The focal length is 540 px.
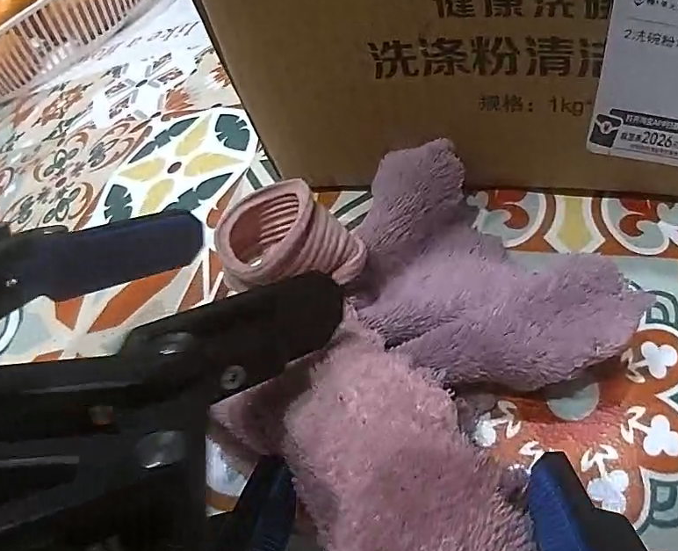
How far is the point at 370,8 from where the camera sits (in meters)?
0.138

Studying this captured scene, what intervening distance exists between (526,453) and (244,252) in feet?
0.322

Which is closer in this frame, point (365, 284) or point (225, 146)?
point (365, 284)

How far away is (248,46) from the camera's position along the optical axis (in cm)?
15.9

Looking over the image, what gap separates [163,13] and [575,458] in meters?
0.498

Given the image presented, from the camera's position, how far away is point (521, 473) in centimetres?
12.0

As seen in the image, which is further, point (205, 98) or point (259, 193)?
point (205, 98)

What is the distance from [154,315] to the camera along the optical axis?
0.638 ft

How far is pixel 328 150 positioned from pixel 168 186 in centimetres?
9.6

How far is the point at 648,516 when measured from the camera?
0.105 metres

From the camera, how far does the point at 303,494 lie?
0.353 feet

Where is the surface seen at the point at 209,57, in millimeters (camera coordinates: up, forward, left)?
(146, 336, 89)

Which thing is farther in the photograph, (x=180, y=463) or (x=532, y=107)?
(x=532, y=107)

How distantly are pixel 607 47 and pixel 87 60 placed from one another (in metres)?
0.460

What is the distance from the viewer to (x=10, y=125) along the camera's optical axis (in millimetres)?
401

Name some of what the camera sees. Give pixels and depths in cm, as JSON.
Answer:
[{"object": "pink sock", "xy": [403, 474], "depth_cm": 9.6}, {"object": "purple sock", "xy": [491, 305], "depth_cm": 13.0}, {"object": "basket", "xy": [61, 15], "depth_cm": 41.0}]

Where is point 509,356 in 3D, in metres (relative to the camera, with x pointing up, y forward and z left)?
(-0.019, 0.121, -0.040)

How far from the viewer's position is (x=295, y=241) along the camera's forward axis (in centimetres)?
14.0
